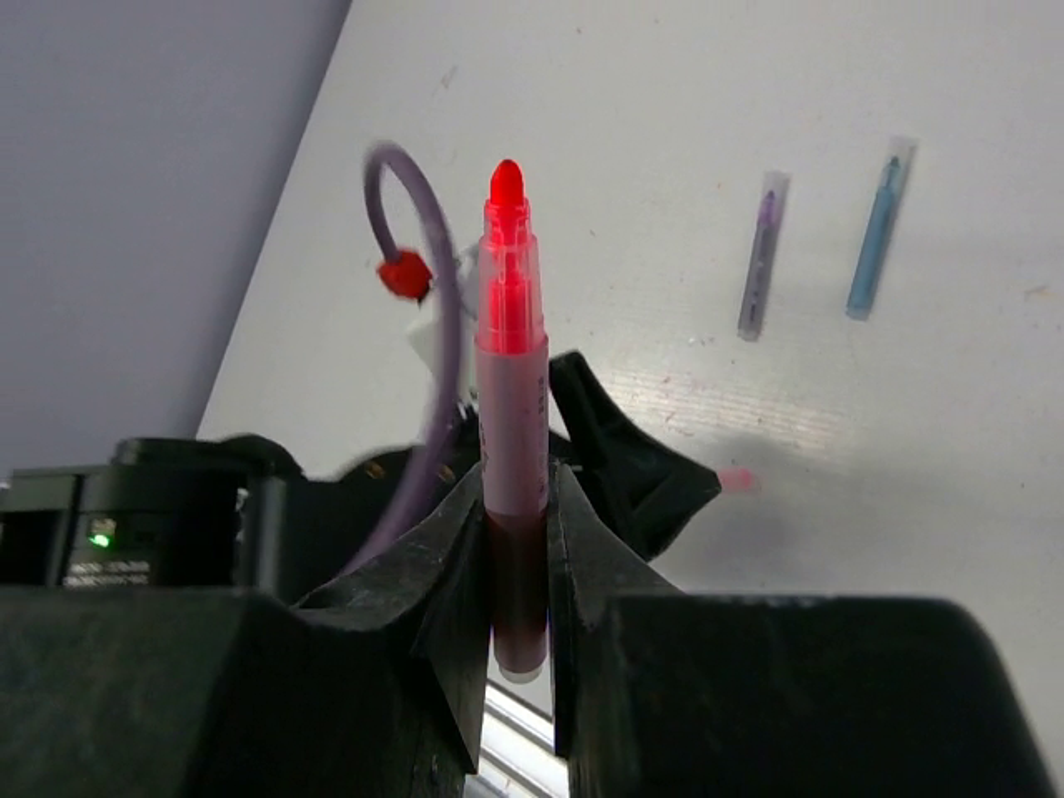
### If the blue pen seen at (888,195) is dragged toward the red pen seen at (511,333), which side of the blue pen seen at (888,195) leads, left or right?
left

### Were the photo reflected across its horizontal midline, where would the blue pen seen at (888,195) end up, right or left?
right

### If a second camera were placed far out along the first camera's view direction, facing back at it, which object would it see as more distant, the blue pen seen at (888,195) or the red pen seen at (511,333)?
the red pen

### If the rule is 'grab the blue pen seen at (888,195) unless it is closer to the camera than the red pen seen at (511,333)', should the blue pen seen at (888,195) be grabbed?
yes

